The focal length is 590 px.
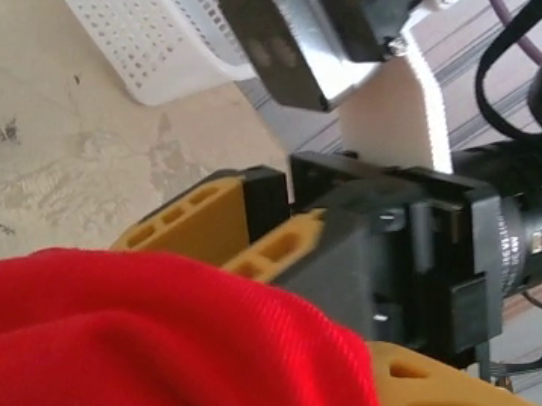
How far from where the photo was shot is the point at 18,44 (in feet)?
1.533

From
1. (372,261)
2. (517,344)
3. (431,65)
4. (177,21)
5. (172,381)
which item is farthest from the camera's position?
(517,344)

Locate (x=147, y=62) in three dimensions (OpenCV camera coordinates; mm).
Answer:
(-102, -117, 497)

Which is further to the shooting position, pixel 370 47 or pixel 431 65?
pixel 431 65

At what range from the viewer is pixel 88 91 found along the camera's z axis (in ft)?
1.632

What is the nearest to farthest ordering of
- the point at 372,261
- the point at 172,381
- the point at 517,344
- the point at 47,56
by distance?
the point at 172,381, the point at 372,261, the point at 47,56, the point at 517,344

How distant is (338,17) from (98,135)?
358 millimetres

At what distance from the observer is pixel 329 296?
12.5 cm

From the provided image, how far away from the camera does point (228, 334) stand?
65 millimetres

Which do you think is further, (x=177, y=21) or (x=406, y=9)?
(x=177, y=21)

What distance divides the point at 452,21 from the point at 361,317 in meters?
0.591

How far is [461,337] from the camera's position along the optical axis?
15.1 centimetres

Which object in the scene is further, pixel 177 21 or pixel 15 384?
pixel 177 21

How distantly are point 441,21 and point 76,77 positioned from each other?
1.306 feet

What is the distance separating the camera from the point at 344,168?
18.3 cm

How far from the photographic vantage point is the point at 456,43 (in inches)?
25.55

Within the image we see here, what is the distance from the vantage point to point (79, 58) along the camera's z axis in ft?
1.675

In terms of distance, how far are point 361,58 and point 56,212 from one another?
12.11 inches

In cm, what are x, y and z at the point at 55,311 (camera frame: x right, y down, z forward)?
(-2.7, 1.4, 7.9)

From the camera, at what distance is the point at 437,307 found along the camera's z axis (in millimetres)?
150

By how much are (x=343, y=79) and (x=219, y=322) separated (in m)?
0.114

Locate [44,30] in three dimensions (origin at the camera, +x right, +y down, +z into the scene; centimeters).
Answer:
(-18.4, -14.1, 49.5)

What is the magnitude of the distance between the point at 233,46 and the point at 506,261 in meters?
0.564
